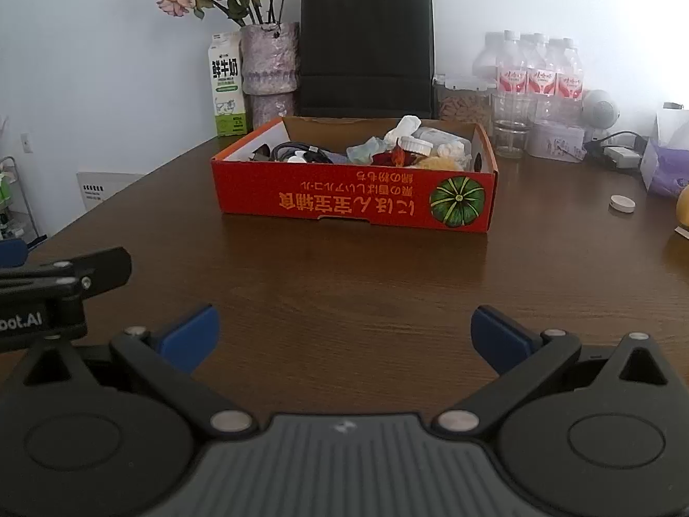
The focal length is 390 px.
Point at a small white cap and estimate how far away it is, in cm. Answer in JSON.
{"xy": [410, 144], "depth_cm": 46.4}
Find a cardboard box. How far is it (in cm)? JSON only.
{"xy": [387, 196], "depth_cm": 41.2}
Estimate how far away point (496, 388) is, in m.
0.064
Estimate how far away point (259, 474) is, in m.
0.043
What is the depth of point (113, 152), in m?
1.102
